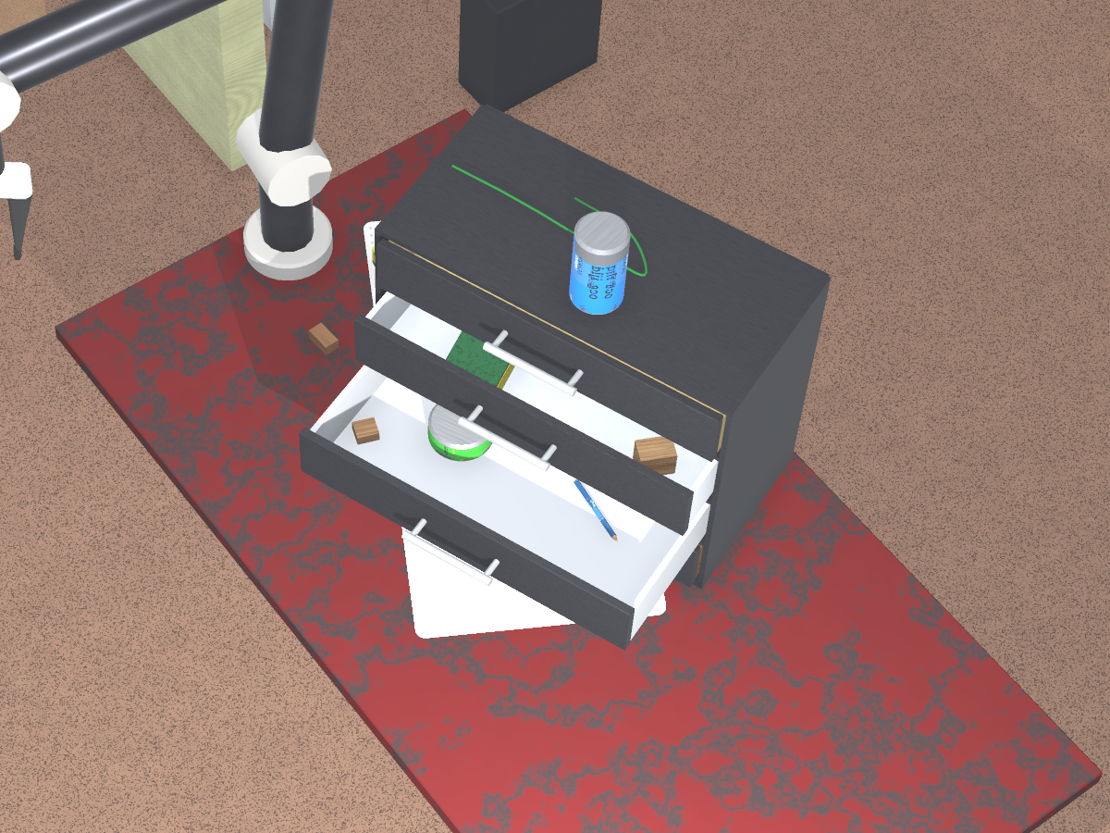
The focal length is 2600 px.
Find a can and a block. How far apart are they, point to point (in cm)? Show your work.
Can: pixel (599, 262), depth: about 302.9 cm
Block: pixel (365, 430), depth: about 333.0 cm
Gap in the image plane: about 35.5 cm
Depth gap = 333.0 - 302.9 = 30.1 cm
Total distance = sqrt(gap in the image plane^2 + depth gap^2) = sqrt(35.5^2 + 30.1^2) = 46.5 cm
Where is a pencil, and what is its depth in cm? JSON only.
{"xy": [594, 508], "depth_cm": 328.8}
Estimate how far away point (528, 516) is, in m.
3.284
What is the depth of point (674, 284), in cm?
314.8
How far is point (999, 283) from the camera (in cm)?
488.2
